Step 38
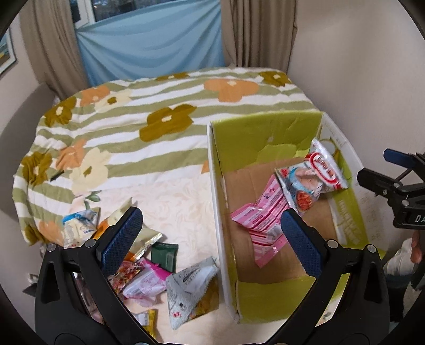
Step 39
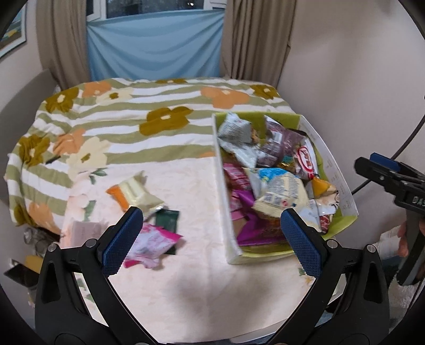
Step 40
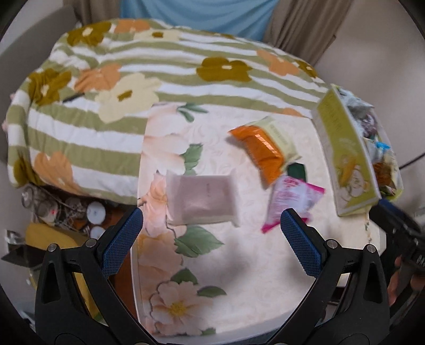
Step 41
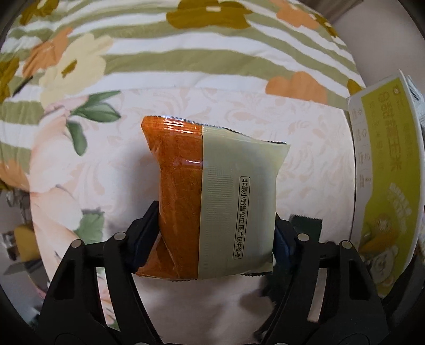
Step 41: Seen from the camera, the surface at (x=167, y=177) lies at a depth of 0.08 meters.
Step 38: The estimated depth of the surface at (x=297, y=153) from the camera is 0.35 meters.
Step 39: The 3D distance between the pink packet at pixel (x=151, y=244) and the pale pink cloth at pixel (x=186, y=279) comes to 0.09 meters.
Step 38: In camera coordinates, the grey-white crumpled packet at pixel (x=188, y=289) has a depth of 0.15 meters.
